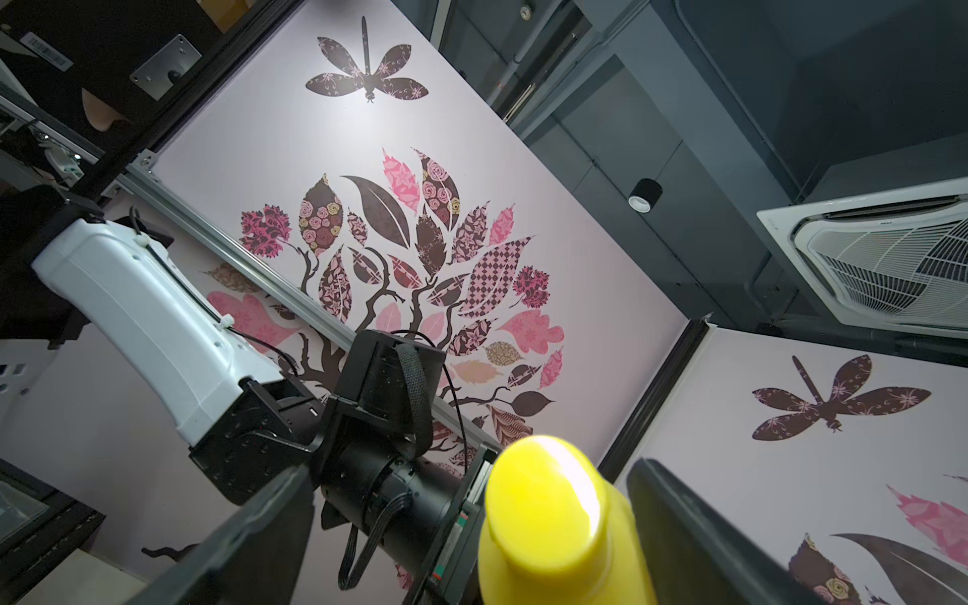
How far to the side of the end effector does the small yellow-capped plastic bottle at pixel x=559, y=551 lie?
right 0.018 metres
